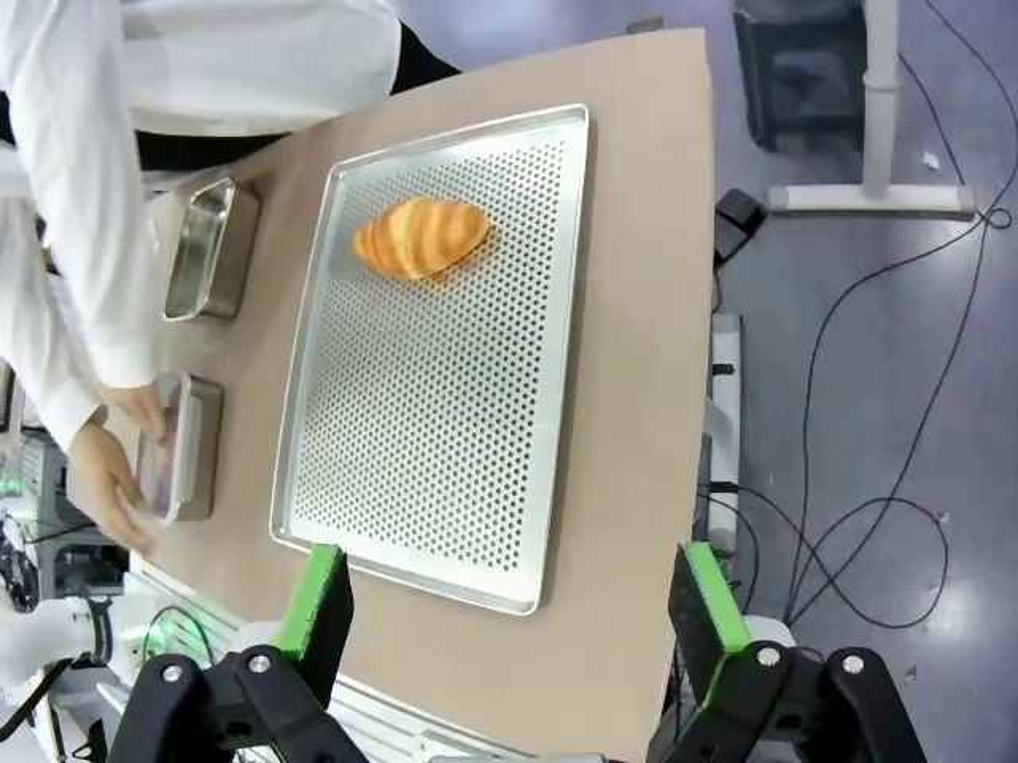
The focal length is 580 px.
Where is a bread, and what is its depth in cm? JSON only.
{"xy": [417, 237], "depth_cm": 46.1}
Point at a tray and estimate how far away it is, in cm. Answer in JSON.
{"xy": [431, 431], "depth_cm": 47.5}
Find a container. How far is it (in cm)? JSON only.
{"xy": [183, 453], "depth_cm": 57.7}
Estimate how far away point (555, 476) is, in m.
0.414
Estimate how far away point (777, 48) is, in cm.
88.8
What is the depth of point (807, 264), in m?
1.148
